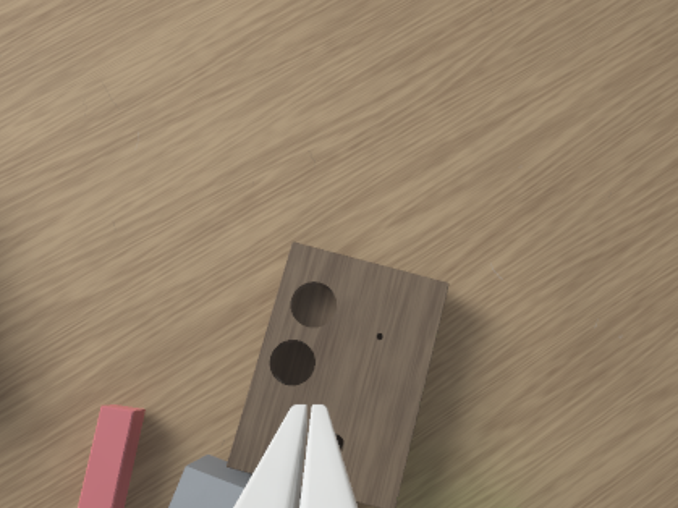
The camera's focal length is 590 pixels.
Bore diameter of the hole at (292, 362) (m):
0.026 m
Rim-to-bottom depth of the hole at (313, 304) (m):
0.013 m
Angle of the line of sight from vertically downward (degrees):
12 deg
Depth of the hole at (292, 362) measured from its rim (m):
0.023 m
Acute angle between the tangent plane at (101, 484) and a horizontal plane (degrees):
0 deg
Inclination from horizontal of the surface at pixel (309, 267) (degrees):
0 deg
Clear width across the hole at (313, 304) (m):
0.027 m
